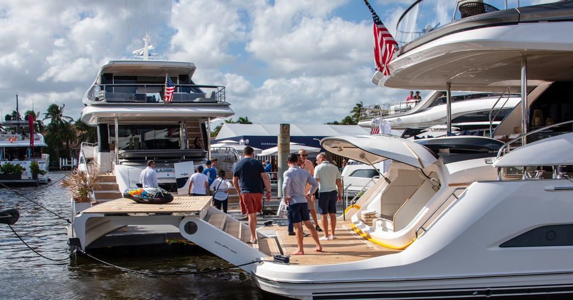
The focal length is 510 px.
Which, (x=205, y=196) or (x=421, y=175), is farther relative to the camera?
(x=205, y=196)

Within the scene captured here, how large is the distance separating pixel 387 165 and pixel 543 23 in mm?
8559

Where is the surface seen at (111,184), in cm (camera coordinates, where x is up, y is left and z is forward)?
(-96, 488, 1429)

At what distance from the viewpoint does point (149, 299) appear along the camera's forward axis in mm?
7715

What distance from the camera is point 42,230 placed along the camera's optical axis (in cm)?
1509

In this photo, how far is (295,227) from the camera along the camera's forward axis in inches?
295

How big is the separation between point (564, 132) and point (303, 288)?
4.86m

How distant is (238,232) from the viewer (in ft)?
30.0

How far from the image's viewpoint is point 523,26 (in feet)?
21.7

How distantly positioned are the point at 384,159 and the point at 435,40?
6.72 feet

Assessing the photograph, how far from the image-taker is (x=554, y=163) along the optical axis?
20.4 feet

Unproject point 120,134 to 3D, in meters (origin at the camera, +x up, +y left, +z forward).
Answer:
(0.50, 5.47, 16.91)

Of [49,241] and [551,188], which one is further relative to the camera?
[49,241]

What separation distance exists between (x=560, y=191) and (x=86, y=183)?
965 centimetres

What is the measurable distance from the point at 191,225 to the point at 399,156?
307 centimetres

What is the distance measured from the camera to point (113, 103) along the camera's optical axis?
15.4 meters

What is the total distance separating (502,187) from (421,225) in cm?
116

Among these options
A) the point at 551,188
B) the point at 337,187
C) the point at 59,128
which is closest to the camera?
the point at 551,188

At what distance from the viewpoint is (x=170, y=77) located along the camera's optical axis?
18281 millimetres

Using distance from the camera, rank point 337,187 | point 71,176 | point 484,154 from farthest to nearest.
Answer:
point 71,176 → point 337,187 → point 484,154

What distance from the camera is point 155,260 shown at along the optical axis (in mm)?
10359

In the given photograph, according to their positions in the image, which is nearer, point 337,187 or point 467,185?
point 467,185

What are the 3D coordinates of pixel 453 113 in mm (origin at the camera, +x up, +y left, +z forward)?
(1365, -6290, 19297)
